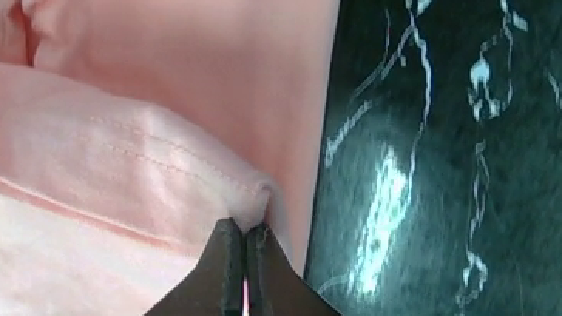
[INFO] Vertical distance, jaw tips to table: 2.9 inches
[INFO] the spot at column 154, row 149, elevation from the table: 2.7 inches
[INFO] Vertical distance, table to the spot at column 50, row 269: 1.3 inches
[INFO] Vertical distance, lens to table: 7.9 inches
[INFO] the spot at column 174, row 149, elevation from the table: 2.7 inches
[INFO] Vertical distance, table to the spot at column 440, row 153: 0.0 inches
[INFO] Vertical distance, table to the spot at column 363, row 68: 0.0 inches
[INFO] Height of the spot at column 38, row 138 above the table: 2.5 inches
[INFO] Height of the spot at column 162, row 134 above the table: 2.6 inches
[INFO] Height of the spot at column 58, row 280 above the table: 1.2 inches
